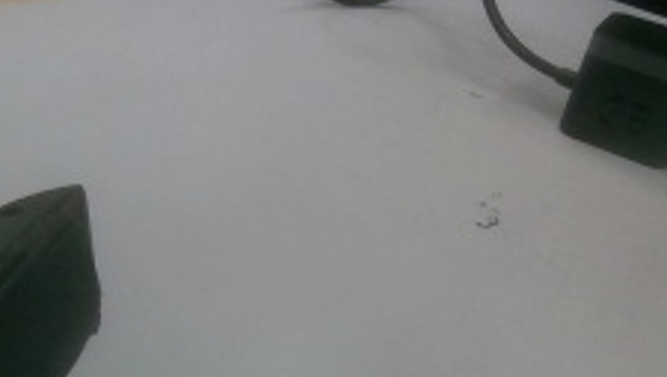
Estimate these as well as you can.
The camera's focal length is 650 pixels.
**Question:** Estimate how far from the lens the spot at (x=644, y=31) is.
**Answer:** 32.6 centimeters

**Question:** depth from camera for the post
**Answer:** Not in frame

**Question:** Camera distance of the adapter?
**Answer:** 31.3 centimeters

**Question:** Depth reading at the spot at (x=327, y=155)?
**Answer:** 29.3 centimeters

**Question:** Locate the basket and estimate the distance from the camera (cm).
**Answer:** Can't see any basket

